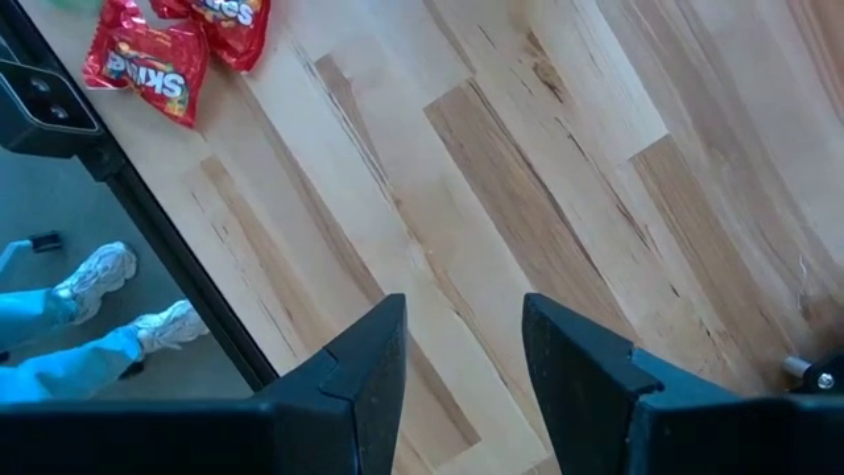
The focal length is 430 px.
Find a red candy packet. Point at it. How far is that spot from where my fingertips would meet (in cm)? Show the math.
Where the fingertips would meet: at (472, 309), depth ≈ 10.9 cm
Red candy packet: at (150, 60), depth ≈ 25.5 cm
Forward = object depth - fingertip depth = 25.5 - 10.9 = 14.6 cm
Right of the fingertips ≈ -18.0 cm
Down from the fingertips ≈ -12.6 cm
Distance = √(forward² + right² + down²) = √(14.6² + (-18.0)² + (-12.6)²) = 26.4 cm
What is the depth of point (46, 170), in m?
1.096
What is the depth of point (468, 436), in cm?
30.5
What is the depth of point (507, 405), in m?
0.303
